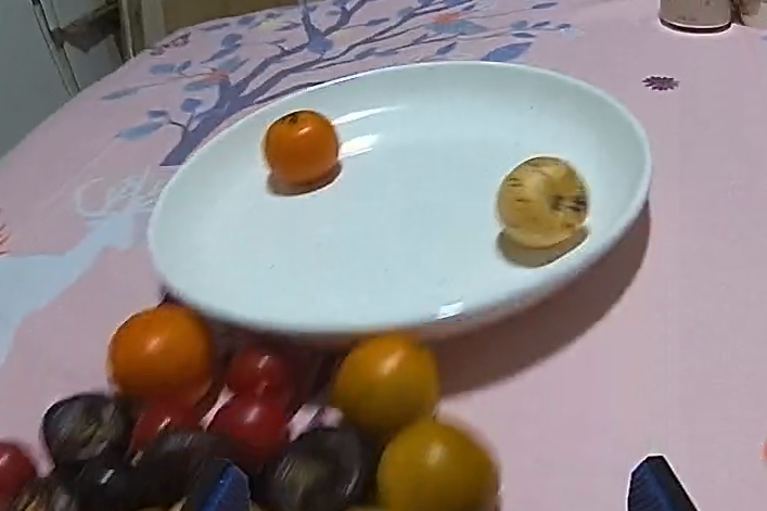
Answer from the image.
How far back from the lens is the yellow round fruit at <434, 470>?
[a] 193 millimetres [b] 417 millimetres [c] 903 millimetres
a
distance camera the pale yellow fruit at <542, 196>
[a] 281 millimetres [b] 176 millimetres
a
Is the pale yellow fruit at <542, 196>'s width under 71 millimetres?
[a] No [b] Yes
b
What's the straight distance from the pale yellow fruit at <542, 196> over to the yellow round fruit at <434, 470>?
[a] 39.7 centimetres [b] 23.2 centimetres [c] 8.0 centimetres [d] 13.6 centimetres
d
